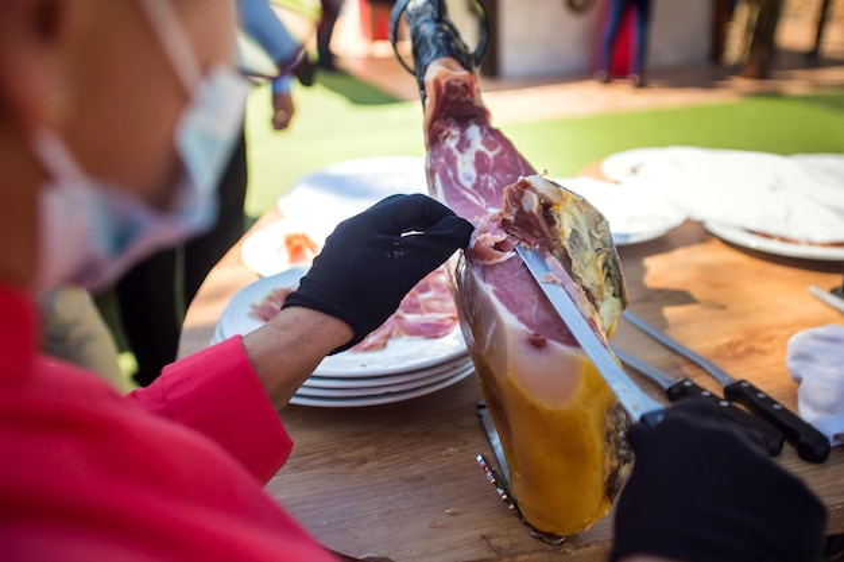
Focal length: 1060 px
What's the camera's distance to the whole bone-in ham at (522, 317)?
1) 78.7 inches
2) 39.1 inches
2
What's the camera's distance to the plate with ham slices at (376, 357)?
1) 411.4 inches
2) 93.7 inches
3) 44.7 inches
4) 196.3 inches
3
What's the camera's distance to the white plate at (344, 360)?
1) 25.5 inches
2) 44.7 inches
2
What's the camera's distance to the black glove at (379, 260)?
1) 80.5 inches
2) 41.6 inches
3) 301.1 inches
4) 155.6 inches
2
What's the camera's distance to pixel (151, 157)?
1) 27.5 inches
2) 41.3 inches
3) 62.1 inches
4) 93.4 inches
1
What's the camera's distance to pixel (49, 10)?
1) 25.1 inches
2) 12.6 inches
1
